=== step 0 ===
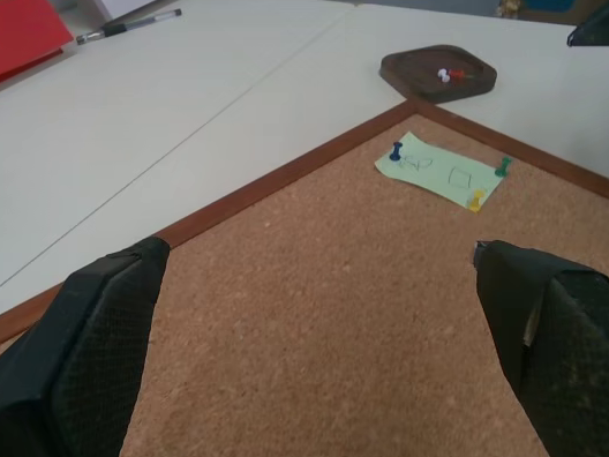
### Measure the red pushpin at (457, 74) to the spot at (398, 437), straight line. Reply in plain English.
Roughly 0.332 meters in a straight line.

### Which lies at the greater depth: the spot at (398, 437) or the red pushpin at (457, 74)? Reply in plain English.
The red pushpin at (457, 74).

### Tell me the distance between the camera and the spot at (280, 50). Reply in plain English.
Approximately 0.498 meters.

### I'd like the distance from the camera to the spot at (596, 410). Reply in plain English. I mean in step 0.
About 0.065 meters from the camera.

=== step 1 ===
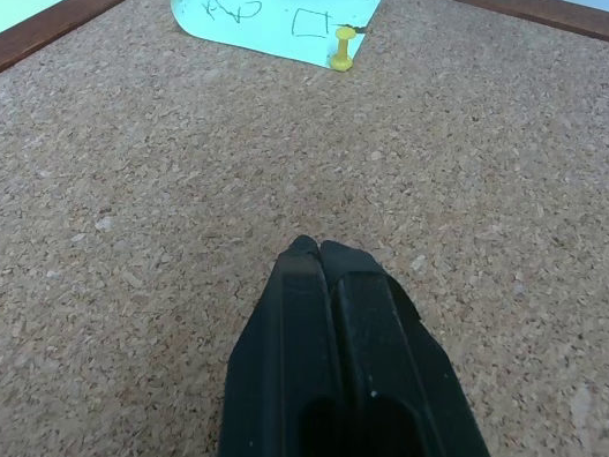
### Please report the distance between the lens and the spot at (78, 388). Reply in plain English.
It's 0.089 meters away.

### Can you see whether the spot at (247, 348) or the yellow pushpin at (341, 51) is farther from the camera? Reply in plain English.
the yellow pushpin at (341, 51)

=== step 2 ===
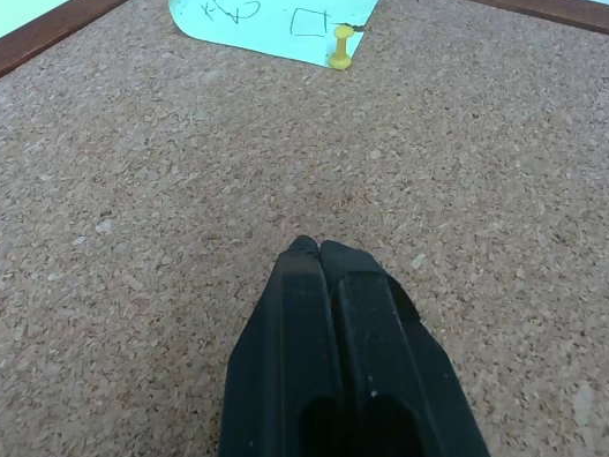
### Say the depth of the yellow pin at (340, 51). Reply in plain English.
About 0.155 meters from the camera.

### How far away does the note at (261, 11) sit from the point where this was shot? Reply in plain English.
The depth is 0.178 meters.

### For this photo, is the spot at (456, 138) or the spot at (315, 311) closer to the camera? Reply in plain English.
Looks like the spot at (315, 311).

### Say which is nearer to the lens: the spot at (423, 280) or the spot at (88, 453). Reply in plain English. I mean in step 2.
That would be the spot at (88, 453).

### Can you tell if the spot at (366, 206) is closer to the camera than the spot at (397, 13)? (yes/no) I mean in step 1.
yes

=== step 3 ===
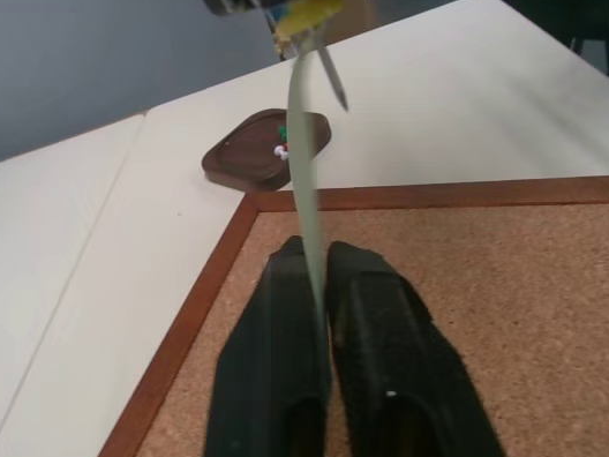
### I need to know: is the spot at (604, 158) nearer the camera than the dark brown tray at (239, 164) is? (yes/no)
yes

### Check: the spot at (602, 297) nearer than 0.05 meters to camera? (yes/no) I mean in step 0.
no

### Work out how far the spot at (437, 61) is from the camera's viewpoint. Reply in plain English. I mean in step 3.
It's about 0.383 meters away.

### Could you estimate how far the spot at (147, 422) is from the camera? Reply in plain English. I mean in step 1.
Maybe 0.087 meters.

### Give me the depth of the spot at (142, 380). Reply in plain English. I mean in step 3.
Around 0.221 meters.

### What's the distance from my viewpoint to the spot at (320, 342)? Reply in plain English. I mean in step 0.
Its depth is about 0.221 meters.

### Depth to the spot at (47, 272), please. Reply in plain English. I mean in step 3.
Somewhere near 0.334 meters.

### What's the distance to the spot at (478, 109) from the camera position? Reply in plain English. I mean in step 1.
It's 0.146 meters away.

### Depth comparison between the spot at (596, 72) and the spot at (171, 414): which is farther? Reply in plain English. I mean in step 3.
Looks like the spot at (596, 72).

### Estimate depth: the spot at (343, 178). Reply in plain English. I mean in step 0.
I'd estimate 0.315 meters.

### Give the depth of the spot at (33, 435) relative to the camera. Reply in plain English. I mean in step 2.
It's roughly 0.085 meters from the lens.

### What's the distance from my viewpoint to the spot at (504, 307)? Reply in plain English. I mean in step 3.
That's 0.194 meters.

